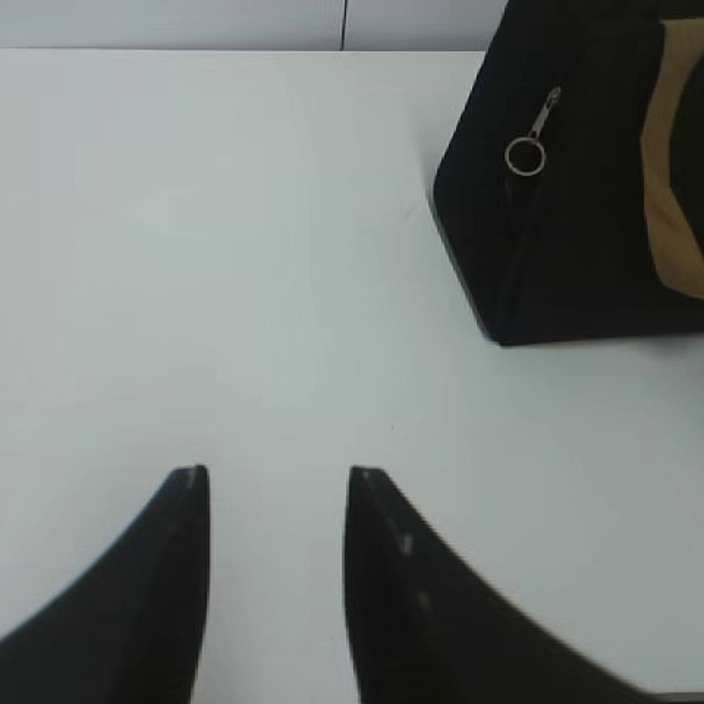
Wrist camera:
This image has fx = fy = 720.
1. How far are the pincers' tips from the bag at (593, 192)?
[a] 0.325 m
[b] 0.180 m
a
